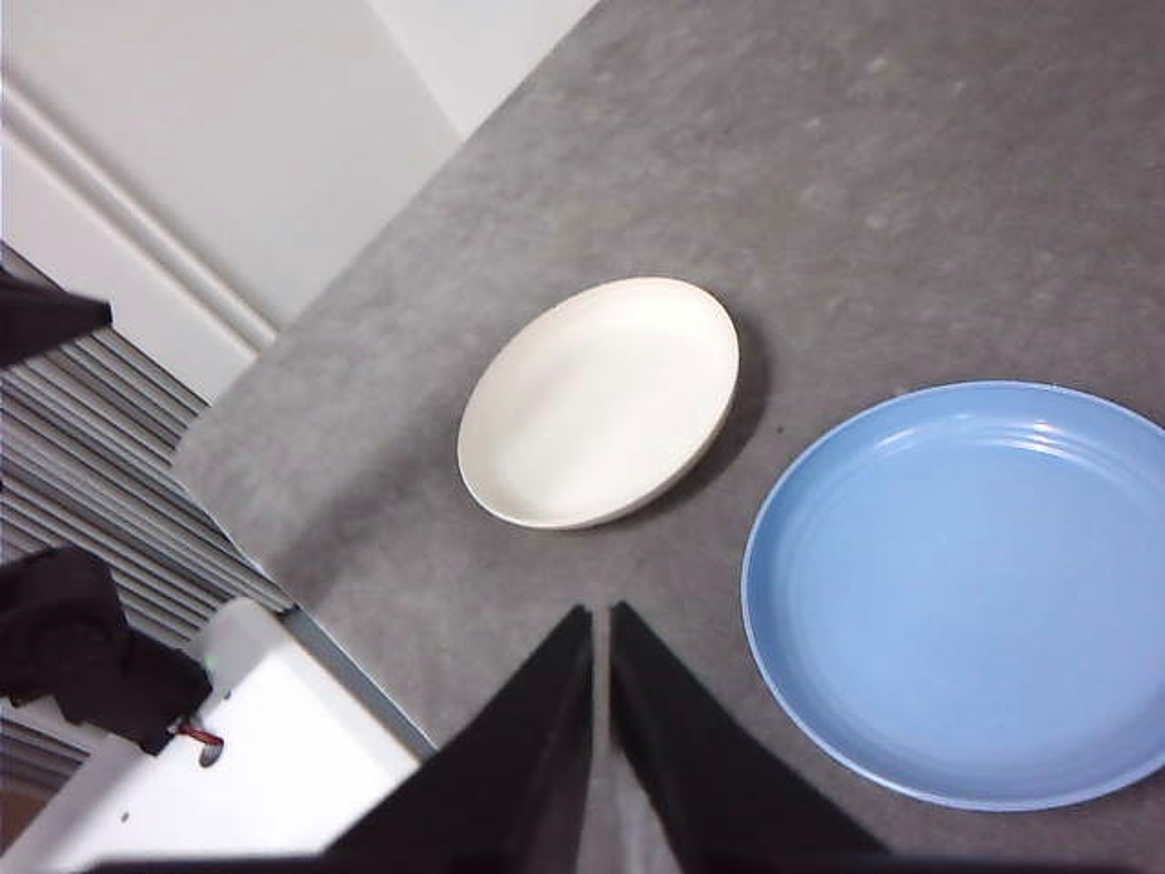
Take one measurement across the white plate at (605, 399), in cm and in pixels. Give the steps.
Actual size ≈ 19.4 cm
Edge pixels: (492, 511), (708, 295)
Apparent size = √((708 - 492)² + (511 - 295)²) = 305 px
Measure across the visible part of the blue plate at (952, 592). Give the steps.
Actual size ≈ 19.3 cm
Edge pixels: (953, 385), (953, 805)
Apparent size = 805 - 385 = 420 px
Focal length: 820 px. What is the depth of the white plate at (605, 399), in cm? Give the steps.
Depth = focal length · actual size / apparent size = 820 · 19.4 / 305 = 52.2 cm
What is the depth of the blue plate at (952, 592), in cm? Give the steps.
Depth = focal length · actual size / apparent size = 820 · 19.3 / 420 = 37.7 cm
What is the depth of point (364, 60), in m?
1.342
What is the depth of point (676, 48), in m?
0.780
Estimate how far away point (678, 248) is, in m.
0.608
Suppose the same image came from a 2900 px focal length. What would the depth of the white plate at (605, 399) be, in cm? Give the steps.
Depth = focal length · actual size / apparent size = 2900 · 19.4 / 305 = 184.5 cm
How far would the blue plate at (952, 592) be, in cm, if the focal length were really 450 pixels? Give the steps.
Depth = focal length · actual size / apparent size = 450 · 19.3 / 420 = 20.7 cm
